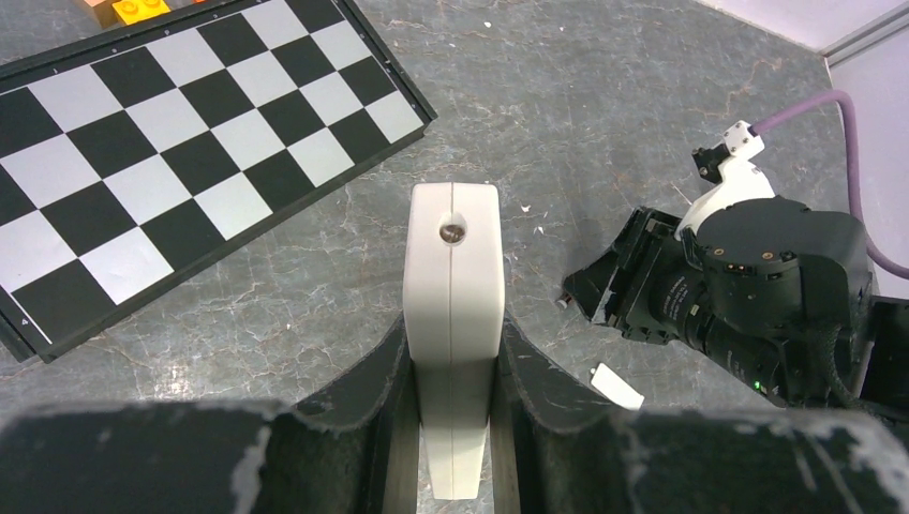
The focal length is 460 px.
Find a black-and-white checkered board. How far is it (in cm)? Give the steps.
Location: (175, 139)
Edge pixels: (110, 54), (226, 245)
Span in the image = √((226 - 110)² + (245 - 54)²) = 223 px
Actual span ≈ 14.6 cm
Depth = focal length × actual span / span in the image = 460 × 14.6 / 223 = 30.1 cm
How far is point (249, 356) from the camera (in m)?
0.327
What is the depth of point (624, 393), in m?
0.446
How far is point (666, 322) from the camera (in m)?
0.330
